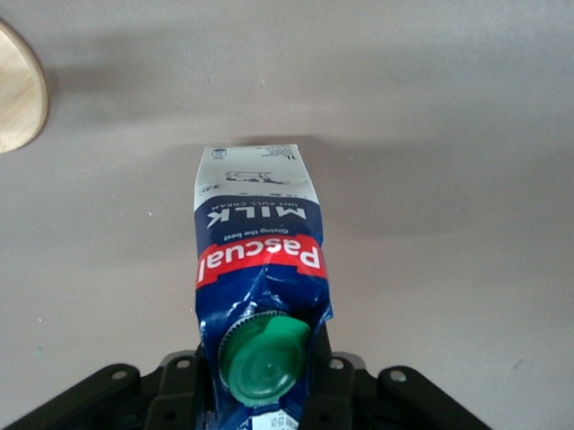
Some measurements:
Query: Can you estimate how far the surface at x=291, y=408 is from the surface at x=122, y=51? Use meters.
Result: ~0.312 m
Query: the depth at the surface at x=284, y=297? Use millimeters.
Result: ~121 mm
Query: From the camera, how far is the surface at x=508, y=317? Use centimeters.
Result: ~43.0 cm
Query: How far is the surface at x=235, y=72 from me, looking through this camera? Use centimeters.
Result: ~30.9 cm
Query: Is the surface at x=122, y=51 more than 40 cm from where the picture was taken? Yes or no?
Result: no
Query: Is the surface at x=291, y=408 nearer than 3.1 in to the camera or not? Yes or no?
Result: no
